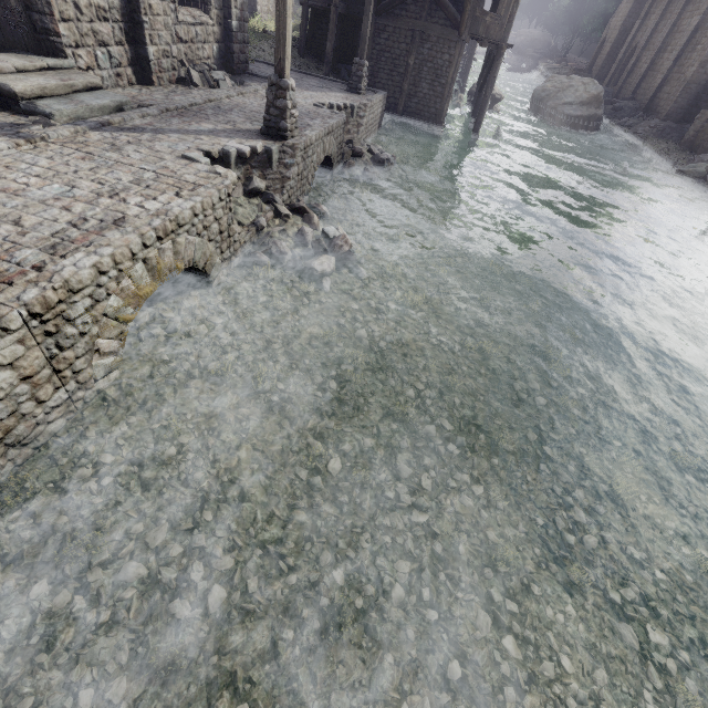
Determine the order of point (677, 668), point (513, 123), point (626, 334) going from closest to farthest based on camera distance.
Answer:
point (677, 668) < point (626, 334) < point (513, 123)

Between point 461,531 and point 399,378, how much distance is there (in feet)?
8.94

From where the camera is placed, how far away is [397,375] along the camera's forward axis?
6652 mm

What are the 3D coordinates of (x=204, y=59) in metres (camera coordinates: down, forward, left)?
(-11.02, 13.23, 5.60)

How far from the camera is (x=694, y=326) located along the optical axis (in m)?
10.6

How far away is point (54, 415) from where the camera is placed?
14.2 ft

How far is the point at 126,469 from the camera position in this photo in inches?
172

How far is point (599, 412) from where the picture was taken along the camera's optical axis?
7.19 meters

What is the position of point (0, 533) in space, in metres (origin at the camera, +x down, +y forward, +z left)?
(1.85, 3.64, 3.63)

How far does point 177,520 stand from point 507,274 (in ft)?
33.6

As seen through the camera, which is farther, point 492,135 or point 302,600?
point 492,135

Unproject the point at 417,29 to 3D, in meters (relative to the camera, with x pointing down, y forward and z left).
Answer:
(-17.48, 19.06, -3.43)

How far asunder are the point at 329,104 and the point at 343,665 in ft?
54.1

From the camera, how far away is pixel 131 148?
23.6 ft

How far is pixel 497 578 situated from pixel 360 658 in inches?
78.4

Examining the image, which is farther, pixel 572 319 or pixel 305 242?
pixel 572 319

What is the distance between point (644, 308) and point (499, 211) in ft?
21.1

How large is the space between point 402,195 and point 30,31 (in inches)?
420

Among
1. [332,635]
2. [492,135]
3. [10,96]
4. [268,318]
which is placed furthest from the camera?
[492,135]

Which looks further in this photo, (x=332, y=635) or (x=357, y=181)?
(x=357, y=181)

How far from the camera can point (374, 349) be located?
22.9 feet

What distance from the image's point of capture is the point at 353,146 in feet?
44.7

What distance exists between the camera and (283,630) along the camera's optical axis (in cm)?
368
